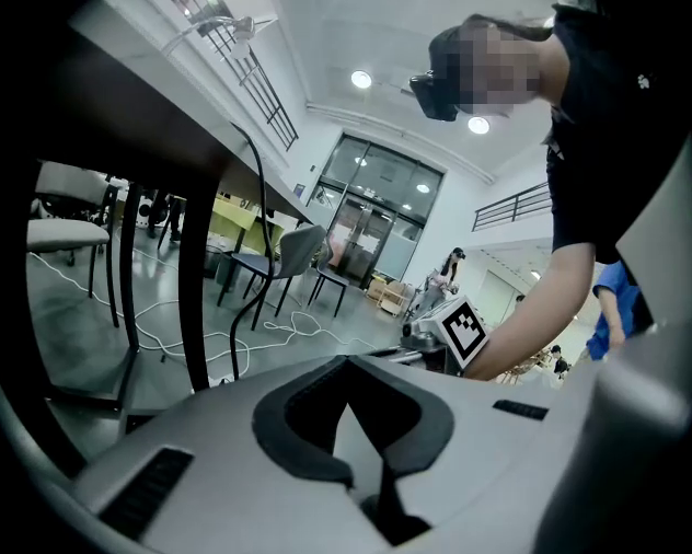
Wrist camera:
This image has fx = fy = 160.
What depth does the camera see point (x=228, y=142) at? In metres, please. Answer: 0.094 metres from the camera.
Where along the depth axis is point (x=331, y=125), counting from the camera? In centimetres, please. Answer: Close to 408.6 centimetres.
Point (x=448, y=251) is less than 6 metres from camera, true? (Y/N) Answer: Y
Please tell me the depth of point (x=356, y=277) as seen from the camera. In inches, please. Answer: Maybe 189.2 inches.
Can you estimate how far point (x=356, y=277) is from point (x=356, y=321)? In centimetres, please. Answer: It comes to 272.7 centimetres.
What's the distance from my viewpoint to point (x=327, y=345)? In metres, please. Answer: About 1.288 metres.
